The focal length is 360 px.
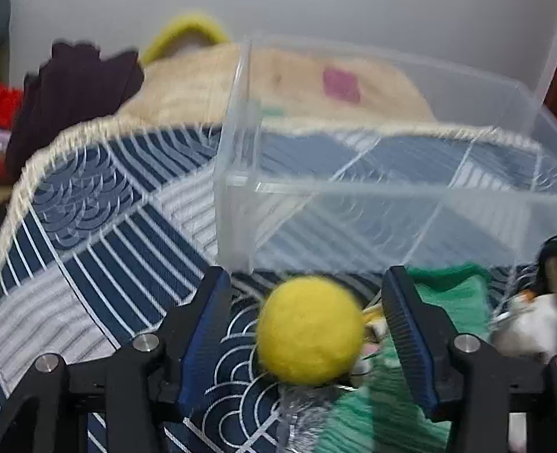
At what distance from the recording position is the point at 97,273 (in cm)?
18.5

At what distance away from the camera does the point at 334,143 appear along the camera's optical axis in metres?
0.277

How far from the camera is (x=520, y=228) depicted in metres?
0.170

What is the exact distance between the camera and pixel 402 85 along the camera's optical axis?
26.6 cm

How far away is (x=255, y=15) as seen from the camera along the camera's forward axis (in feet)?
4.316

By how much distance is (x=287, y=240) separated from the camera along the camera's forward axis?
0.561ft

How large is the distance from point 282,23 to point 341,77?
133.1 cm

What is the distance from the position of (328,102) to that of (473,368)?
0.827 ft

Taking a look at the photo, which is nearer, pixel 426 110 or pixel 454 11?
pixel 426 110

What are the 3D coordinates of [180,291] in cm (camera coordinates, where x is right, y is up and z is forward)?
(-5.3, -3.6, 18.4)

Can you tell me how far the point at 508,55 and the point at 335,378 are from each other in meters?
2.191

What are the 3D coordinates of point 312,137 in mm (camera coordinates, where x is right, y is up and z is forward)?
(27, 72, 280)

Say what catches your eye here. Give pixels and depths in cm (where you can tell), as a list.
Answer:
- blue-and-white wave-patterned cloth (105,216): 20.9 cm
- clear plastic storage box (399,182)
- round yellow felt ball (312,329): 13.9 cm
- green knitted garment (388,424): 10.5 cm

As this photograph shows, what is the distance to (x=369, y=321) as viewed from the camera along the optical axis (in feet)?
0.565

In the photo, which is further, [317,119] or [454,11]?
[454,11]

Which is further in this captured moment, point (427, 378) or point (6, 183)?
point (6, 183)

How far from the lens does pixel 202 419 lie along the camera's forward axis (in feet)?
0.480

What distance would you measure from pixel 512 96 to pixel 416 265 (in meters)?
0.208
